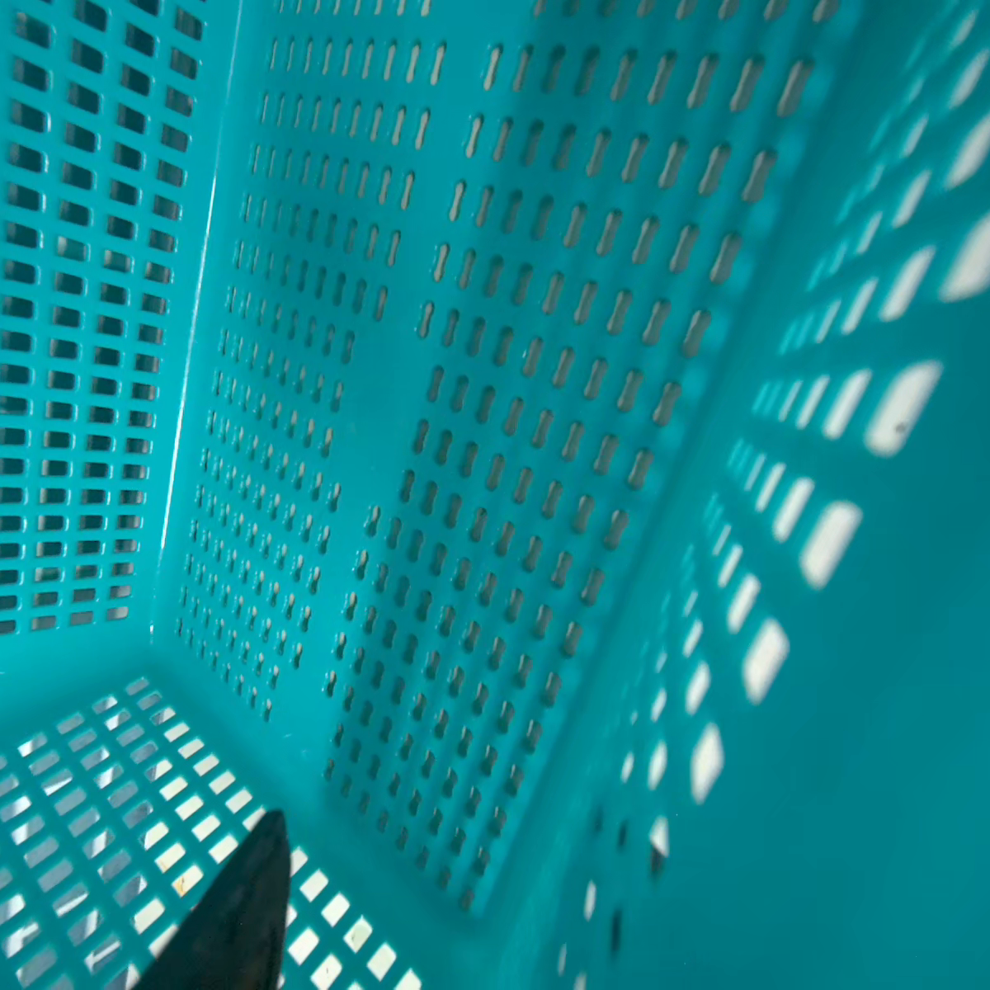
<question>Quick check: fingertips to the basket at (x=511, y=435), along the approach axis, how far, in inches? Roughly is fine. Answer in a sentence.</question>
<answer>Depth-wise, along the approach, the basket at (x=511, y=435) lies in front of the fingers by 3 inches.</answer>
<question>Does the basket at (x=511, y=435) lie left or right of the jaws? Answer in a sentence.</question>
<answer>With the gripper as reference, the basket at (x=511, y=435) sits to the right.</answer>
